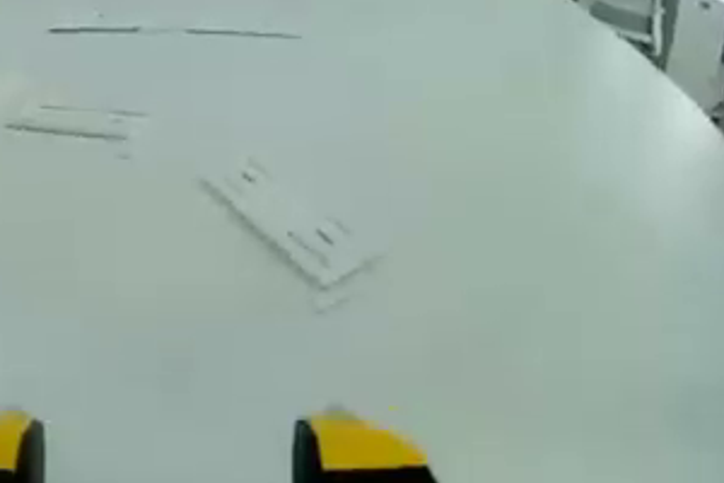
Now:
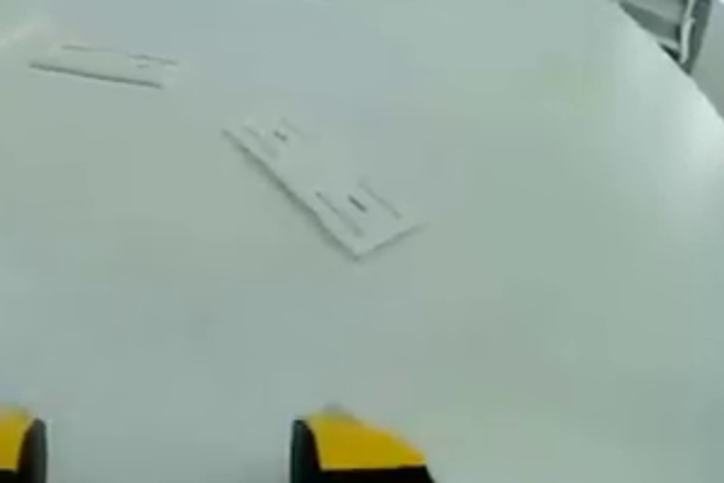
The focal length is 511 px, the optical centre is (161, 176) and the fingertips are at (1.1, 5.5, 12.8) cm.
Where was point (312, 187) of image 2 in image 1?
[282, 226]
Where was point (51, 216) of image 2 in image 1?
[33, 270]
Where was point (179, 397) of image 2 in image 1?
[167, 432]
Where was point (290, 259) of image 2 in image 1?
[263, 295]
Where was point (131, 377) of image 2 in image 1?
[120, 415]
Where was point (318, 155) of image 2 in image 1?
[284, 191]
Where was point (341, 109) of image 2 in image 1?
[307, 147]
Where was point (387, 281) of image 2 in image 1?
[361, 309]
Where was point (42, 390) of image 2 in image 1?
[37, 409]
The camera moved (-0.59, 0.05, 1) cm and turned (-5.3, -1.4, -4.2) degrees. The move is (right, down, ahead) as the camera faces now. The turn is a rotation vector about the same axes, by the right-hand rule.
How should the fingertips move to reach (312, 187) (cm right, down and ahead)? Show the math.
In image 1: (282, 226)
Lens distortion: small
Corrected for the turn = (282, 226) rotated by (5.3, 1.4, 4.2) degrees = (292, 188)
Disparity in x = 292 - 312 = -20 px
Pixels from centre = 292 - 161 = 131 px
Depth = (focal length × move right - pixels from centre × move ahead) / disparity = (511 × (-0.59) - 131 × 1) / (-20) = (-301.49 - 131) / (-20) = -432.49 / (-20) = 21.6 cm
Right of the camera ≈ 6.6 cm
Down from the camera ≈ 0.5 cm
Offset = (right, down, depth) - fingertips = (6.6, 0.5, 21.6) - (1.1, 5.5, 12.8) = (5.5, -5.0, 8.8) cm
Would the fingertips close on that exact spot? no
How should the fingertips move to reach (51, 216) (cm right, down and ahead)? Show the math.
In image 1: (33, 270)
Lens distortion: small
Corrected for the turn = (33, 270) rotated by (5.3, 1.4, 4.2) degrees = (43, 212)
Disparity in x = 43 - 51 = -8 px, too small to triangulate
Estimated depth ≈ 21.8 cm
Right of the camera = (x - centre x) × depth / focal length = (51 - 161) × 21.8 / 511 = -4.7 cm
Down from the camera = (y - centre y) × depth / focal length = (216 - 176) × 21.8 / 511 = 1.7 cm
Offset = (right, down, depth) - fingertips = (-4.7, 1.7, 21.8) - (1.1, 5.5, 12.8) = (-5.8, -3.8, 9.0) cm
Would the fingertips close on that exact spot? no
